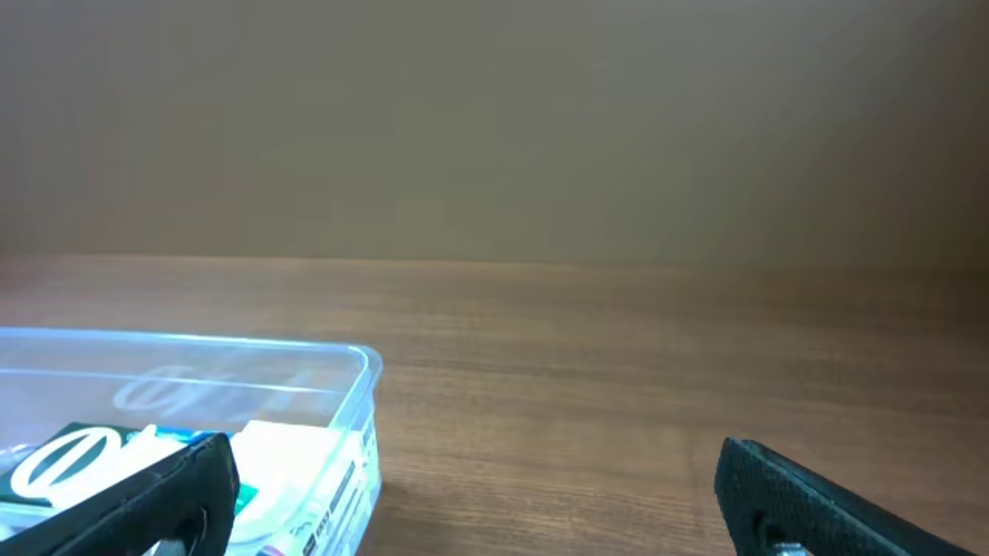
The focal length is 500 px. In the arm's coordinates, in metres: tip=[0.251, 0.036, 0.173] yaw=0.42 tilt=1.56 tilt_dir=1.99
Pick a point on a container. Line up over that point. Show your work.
Container: at (95, 385)
Spot straight below the gripper: below the image
Error right in the image ≈ -0.264 m
Error up in the image ≈ 0.190 m
Image right, in the arm's axes = (cos(yaw), sin(yaw)) = (cos(0.42), sin(0.42)) = (0.913, 0.408)
Image up, in the arm's axes = (-sin(yaw), cos(yaw)) = (-0.408, 0.913)
Move = error right × image right + error up × image up = -0.264 × (0.913, 0.408) + 0.190 × (-0.408, 0.913) = (-0.319, 0.066) m
New position = tip + move = (0.251, 0.036) + (-0.319, 0.066) = (-0.068, 0.102) m
Distance to move = √((-0.319)² + 0.066²) = 0.326 m
Lined up before moving (within 0.02 m)? 0.326 ≥ 0.02, so no
